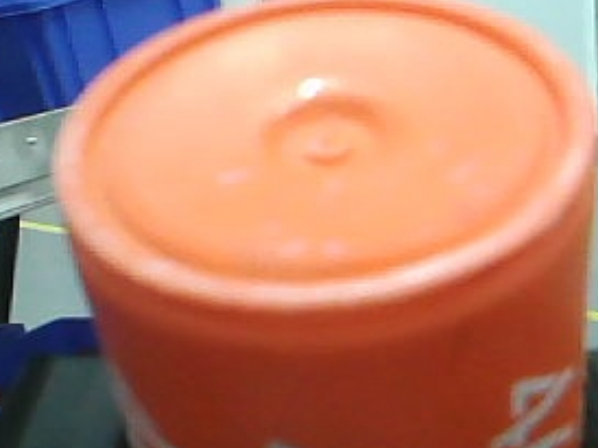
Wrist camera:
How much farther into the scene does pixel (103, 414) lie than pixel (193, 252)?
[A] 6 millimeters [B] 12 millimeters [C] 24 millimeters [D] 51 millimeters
C
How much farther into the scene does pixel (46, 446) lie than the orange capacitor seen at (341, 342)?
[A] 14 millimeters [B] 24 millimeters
B
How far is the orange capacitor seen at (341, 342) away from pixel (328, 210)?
11 millimeters.
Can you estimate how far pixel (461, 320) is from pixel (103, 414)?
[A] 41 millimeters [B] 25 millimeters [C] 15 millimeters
A
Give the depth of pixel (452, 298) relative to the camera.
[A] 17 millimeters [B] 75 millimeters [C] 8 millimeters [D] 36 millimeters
B
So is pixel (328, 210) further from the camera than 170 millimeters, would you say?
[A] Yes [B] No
B
